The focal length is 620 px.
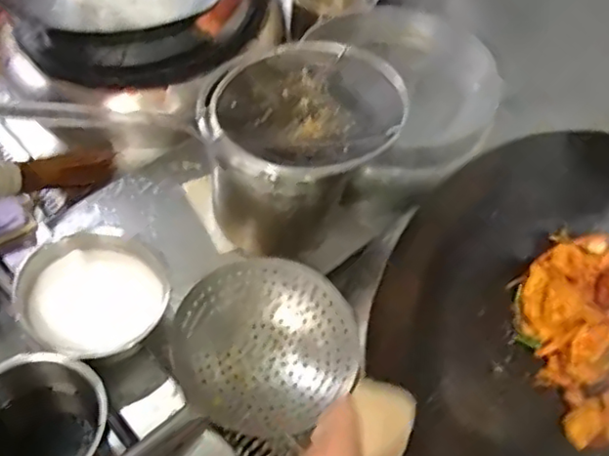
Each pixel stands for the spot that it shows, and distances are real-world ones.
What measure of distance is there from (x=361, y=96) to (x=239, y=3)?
356 millimetres

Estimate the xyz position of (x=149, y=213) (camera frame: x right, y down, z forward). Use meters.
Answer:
(-0.245, -0.023, 0.956)

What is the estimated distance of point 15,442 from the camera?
74.8 cm

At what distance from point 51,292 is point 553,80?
689 millimetres

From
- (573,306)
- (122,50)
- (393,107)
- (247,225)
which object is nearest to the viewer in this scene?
(573,306)

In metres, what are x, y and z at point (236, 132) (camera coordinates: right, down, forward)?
(-0.090, -0.124, 0.804)

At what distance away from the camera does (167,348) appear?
78.1 centimetres

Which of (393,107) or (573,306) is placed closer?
(573,306)

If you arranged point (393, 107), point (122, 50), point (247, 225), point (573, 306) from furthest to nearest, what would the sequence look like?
point (122, 50) > point (247, 225) > point (393, 107) > point (573, 306)

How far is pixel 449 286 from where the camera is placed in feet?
2.136

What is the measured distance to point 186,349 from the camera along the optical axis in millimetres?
784

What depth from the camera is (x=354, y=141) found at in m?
0.795

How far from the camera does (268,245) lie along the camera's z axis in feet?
2.978

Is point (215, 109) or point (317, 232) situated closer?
point (215, 109)

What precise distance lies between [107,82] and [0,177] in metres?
0.268

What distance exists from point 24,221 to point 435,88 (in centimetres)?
64.8

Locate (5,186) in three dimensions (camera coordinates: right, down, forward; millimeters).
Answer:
(-425, -59, 845)

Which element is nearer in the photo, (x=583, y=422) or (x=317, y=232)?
(x=583, y=422)

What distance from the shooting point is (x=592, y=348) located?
0.670 meters

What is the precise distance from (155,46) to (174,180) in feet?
0.720

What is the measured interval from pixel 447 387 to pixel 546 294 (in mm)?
141

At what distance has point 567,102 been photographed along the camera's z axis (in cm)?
82.4

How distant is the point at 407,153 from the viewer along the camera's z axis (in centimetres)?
103.1
